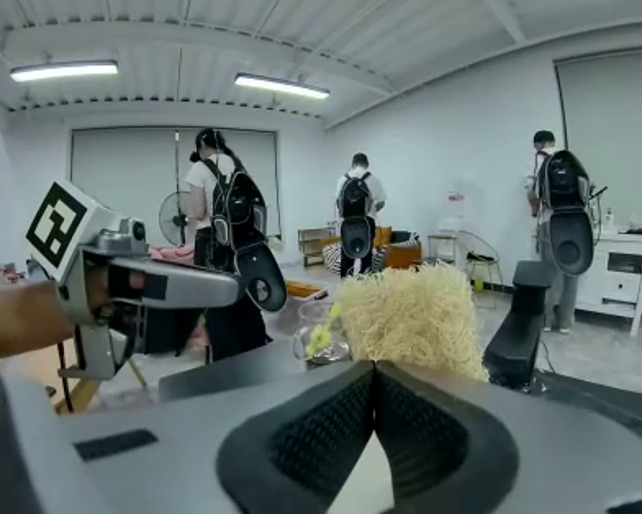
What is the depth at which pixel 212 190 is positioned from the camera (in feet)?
4.56

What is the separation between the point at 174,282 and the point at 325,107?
15.818ft

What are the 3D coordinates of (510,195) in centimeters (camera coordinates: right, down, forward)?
(197.1, -65.1, 206.4)

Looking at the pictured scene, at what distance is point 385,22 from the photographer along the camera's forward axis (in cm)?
180.0

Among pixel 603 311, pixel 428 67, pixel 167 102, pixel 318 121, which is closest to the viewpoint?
pixel 603 311

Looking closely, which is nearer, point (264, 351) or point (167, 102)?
point (264, 351)

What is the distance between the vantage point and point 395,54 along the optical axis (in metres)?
2.35

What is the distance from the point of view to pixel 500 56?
1.77 metres

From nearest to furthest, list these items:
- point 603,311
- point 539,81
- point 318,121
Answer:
point 603,311, point 539,81, point 318,121

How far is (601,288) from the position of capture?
45.18 inches

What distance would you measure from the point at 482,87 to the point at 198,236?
3.17 metres

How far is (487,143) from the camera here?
7.144 ft

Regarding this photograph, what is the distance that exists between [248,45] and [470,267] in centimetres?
344.1

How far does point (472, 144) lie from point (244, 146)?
146.02 inches

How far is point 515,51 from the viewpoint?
5.305ft

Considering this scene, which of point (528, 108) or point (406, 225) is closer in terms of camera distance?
point (528, 108)

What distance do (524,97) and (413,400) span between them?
311.0cm

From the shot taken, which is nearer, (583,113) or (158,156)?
(583,113)

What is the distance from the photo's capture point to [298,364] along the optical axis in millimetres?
432

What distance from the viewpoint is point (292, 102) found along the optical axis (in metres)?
3.94

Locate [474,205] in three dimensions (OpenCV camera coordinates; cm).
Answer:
(174.4, -59.7, 244.0)

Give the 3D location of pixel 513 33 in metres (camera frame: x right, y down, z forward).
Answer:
(1.673, -2.135, 1.329)

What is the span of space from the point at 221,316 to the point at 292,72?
2.96 metres
